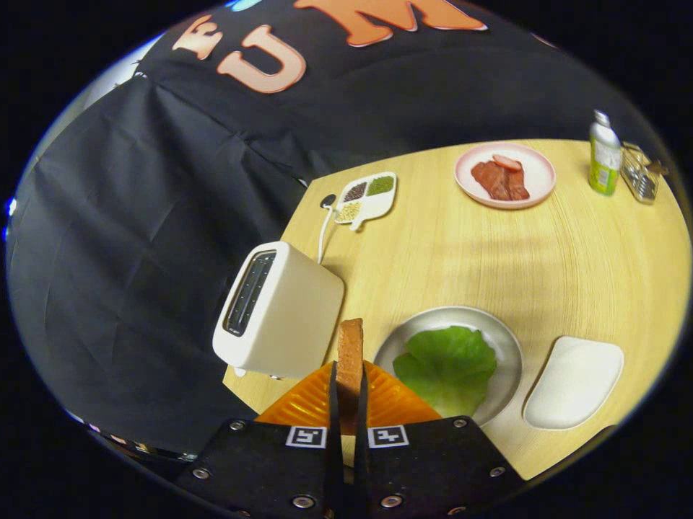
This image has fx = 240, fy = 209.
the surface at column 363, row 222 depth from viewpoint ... 20.5 inches
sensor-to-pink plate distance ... 11.8 inches
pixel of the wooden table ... column 531, row 252
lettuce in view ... yes
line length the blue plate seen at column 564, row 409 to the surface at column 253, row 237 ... no blue plate in view
